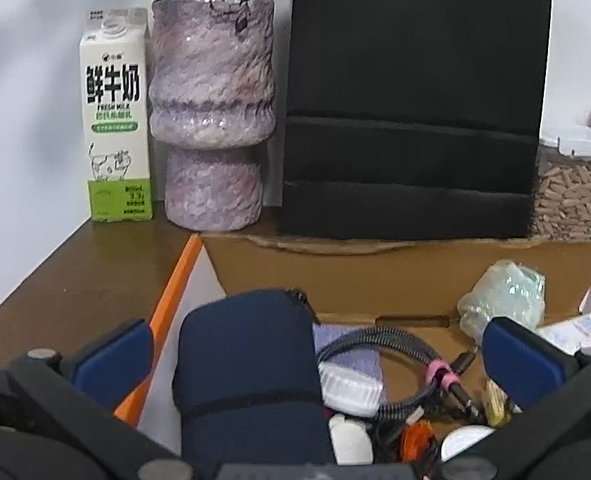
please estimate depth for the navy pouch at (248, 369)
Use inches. 9.4
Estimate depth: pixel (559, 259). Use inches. 14.8
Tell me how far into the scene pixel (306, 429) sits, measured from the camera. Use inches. 8.6
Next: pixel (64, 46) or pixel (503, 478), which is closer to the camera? pixel (503, 478)
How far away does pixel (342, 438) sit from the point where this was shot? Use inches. 9.6
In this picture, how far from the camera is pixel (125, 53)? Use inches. 19.7
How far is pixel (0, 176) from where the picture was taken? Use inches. 26.6
